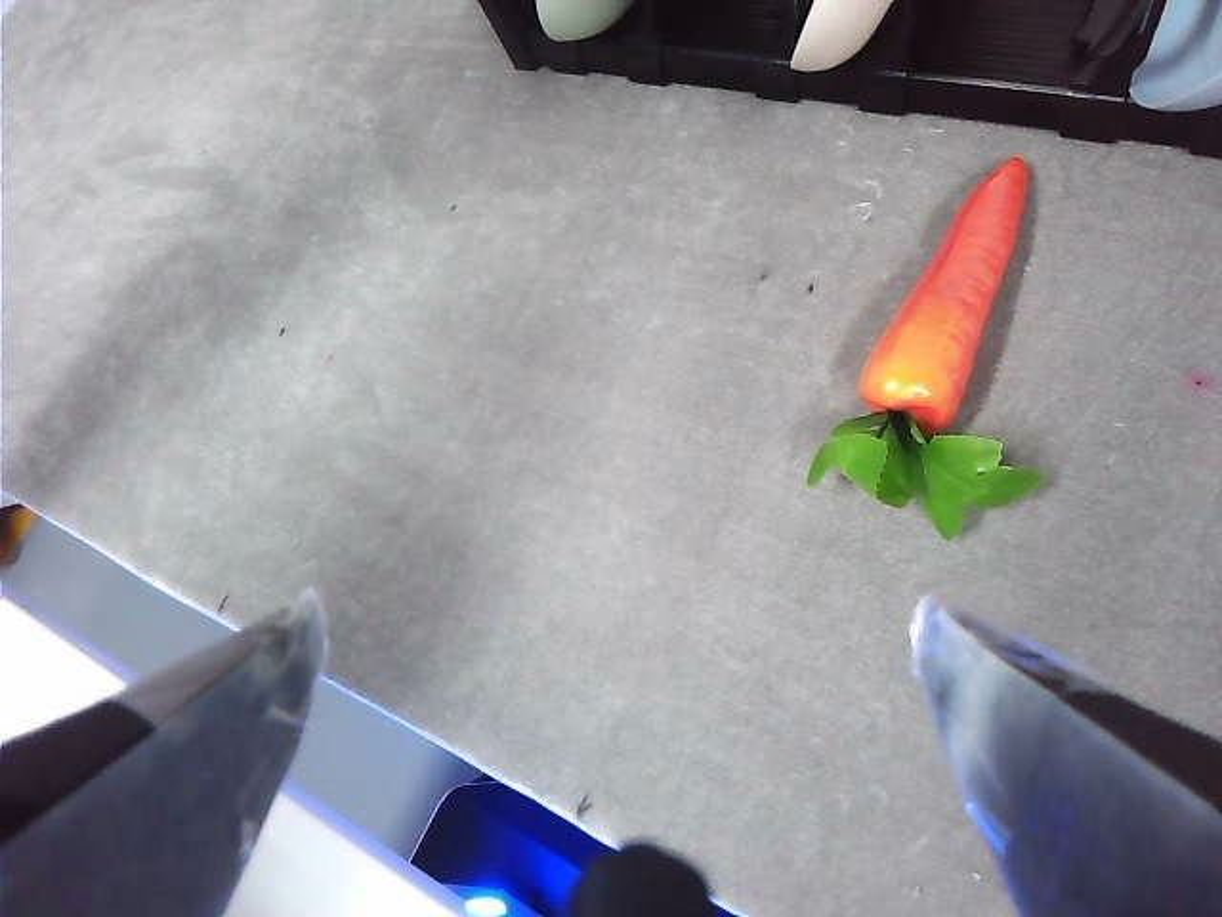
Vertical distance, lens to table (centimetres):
35.2
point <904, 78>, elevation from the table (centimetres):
2.1
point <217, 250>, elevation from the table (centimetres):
0.0
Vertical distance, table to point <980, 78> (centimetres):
1.9
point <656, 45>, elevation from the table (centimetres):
2.4
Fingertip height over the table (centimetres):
22.5
